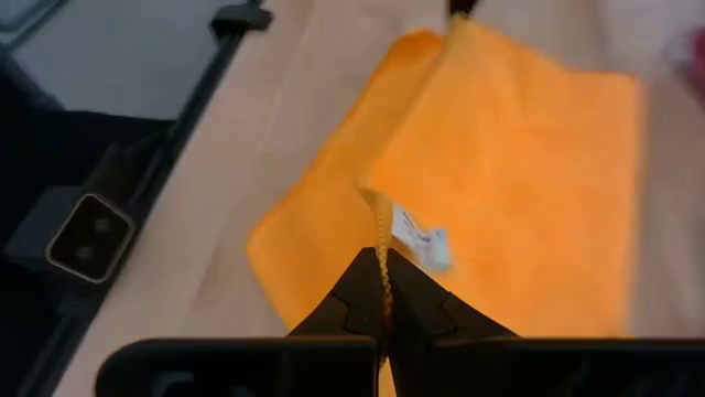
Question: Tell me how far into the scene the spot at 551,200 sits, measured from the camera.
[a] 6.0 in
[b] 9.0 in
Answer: b

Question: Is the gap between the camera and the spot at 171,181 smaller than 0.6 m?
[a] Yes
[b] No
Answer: a

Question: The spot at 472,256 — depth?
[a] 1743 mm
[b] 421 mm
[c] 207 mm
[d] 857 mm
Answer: c

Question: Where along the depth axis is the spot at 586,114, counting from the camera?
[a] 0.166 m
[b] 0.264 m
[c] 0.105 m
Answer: b

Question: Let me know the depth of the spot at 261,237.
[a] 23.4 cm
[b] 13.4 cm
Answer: a

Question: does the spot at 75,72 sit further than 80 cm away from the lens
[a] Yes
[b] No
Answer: a

